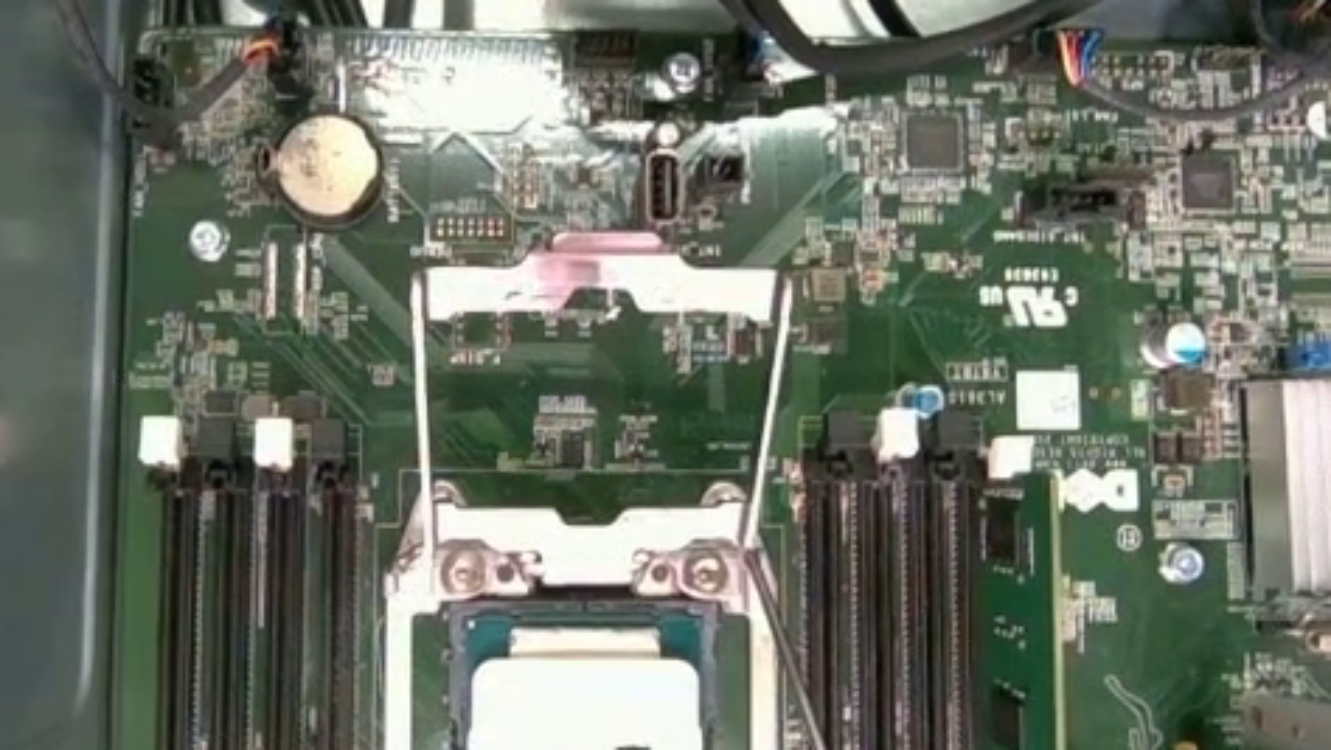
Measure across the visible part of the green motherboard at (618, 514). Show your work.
Real size ≈ 22.6 cm
Endpoints: (118, 502), (1249, 531)
Apparent size = √((1249 - 118)² + (531 - 502)²) = 1131 px
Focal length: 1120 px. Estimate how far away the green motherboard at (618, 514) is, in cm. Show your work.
Distance = focal length × real size / apparent size = 1120 × 22.6 / 1131 = 22.4 cm
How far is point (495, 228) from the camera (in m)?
0.223
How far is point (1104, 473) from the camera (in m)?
0.224
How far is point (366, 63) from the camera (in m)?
0.226
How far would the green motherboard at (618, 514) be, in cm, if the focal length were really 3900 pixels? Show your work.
Distance = focal length × real size / apparent size = 3900 × 22.6 / 1131 = 77.9 cm
